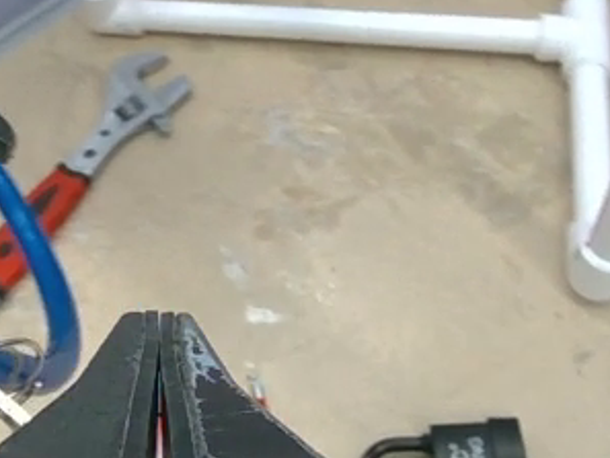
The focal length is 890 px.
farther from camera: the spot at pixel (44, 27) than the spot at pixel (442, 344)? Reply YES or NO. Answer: YES
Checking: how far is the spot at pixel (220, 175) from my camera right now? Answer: I'd say 63.6cm.
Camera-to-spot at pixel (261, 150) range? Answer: It's about 64.5cm away.
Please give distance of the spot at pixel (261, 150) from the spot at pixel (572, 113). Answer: About 21.2cm.
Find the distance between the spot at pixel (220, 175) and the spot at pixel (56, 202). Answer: The distance is about 11.8cm.
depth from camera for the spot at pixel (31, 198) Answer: It's 61.3cm away.
